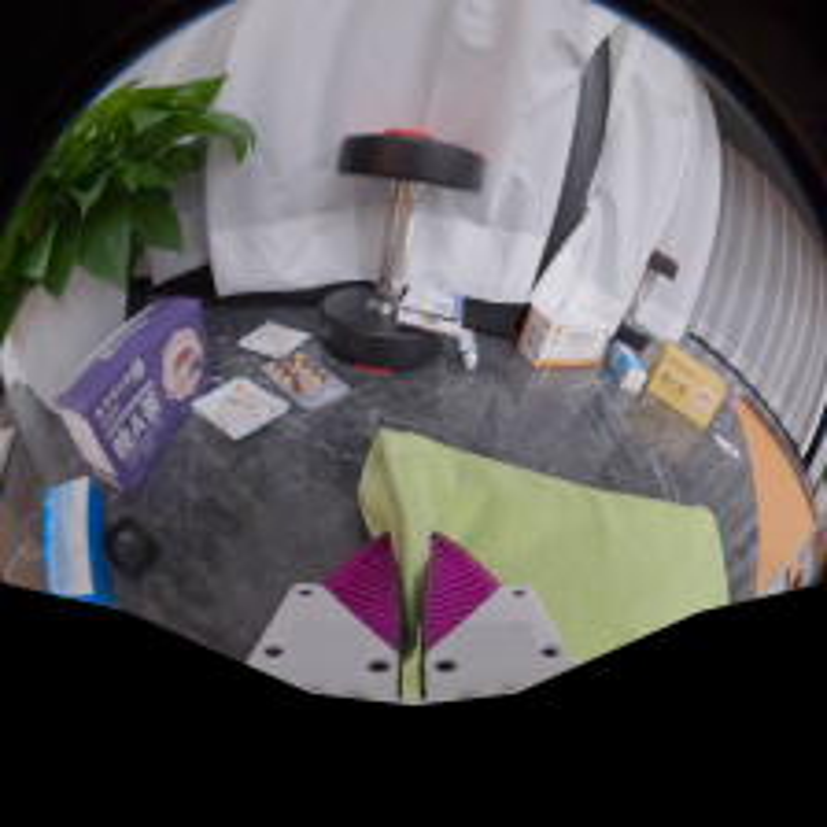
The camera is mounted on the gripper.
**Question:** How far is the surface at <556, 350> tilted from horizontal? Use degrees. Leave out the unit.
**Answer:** 86

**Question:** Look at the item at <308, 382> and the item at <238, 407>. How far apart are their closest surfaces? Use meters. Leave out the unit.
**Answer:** 0.017

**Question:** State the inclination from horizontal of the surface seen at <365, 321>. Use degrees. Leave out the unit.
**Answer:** 5

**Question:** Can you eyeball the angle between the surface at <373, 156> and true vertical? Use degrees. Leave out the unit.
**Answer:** 3

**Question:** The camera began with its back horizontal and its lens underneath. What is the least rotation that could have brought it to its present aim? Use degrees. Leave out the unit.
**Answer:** 50

